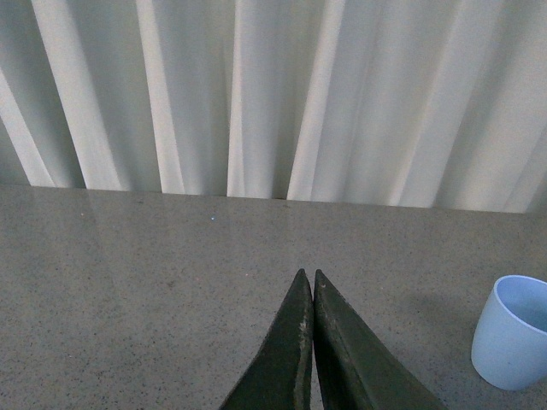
Operator: Do you see a blue cup anywhere?
Robot: Yes.
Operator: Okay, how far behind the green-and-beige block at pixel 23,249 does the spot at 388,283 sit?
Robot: No green-and-beige block visible.
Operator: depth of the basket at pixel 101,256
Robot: No basket in view.
Operator: For this image, is the spot at 475,396 less than 30 inches away from the camera?
Robot: Yes.
Operator: Need depth of the spot at 505,371 from the camera.
Robot: About 13 inches.
